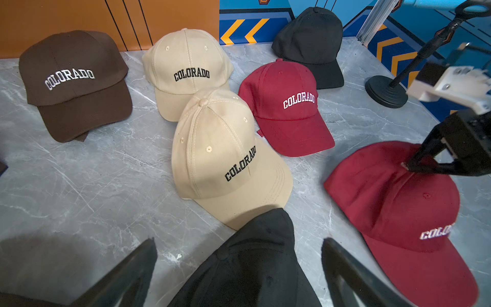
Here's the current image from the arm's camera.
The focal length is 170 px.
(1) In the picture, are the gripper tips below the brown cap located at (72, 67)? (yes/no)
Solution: Yes.
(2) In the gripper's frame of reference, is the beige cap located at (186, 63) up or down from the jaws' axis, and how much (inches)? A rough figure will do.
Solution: That's 3 inches up, gripper frame.
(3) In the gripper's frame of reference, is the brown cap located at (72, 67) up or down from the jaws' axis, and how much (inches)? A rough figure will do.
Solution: That's 3 inches up, gripper frame.
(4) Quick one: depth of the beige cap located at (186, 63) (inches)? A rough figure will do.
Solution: Estimated at 14 inches.
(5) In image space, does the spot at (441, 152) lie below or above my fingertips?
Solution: The spot at (441, 152) appears above the fingertips in the frame.
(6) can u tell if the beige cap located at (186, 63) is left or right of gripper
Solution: Left for the beige cap located at (186, 63).
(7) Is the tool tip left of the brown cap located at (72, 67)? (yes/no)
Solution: No
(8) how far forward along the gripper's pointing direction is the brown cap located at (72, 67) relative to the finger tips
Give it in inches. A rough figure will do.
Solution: Approx. 11 inches.
